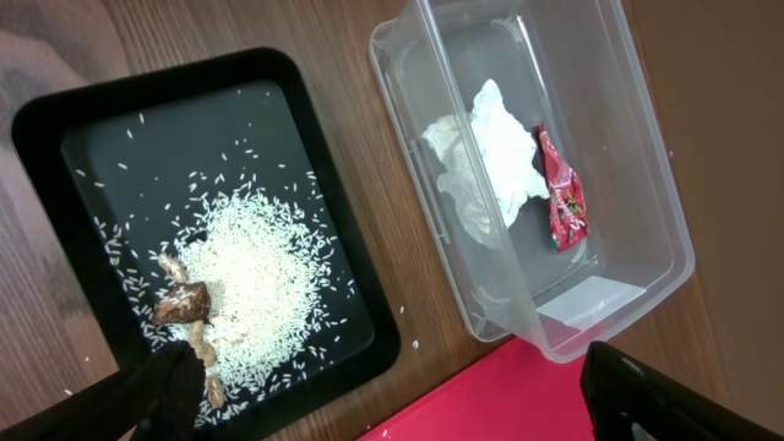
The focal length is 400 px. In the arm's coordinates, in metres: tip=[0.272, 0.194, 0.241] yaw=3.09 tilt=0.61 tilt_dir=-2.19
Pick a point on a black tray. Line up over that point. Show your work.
Black tray: pixel (224, 105)
Going straight down, the gripper lands at: (284, 273)
Offset right in the image ≈ -0.051 m
Offset up in the image ≈ 0.137 m
Image right, in the arm's axes = (cos(yaw), sin(yaw)) = (cos(3.09), sin(3.09)) = (-0.999, 0.052)
Image up, in the arm's axes = (-sin(yaw), cos(yaw)) = (-0.052, -0.999)
Move = offset right * image right + offset up * image up = -0.051 * (-0.999, 0.052) + 0.137 * (-0.052, -0.999) = (0.044, -0.140) m
Target = tip + move = (0.272, 0.194) + (0.044, -0.140) = (0.316, 0.054) m
Distance to move = sqrt(0.044^2 + (-0.140)^2) = 0.147 m
Lined up already (within 0.02 m)? 0.147 >= 0.02, so no
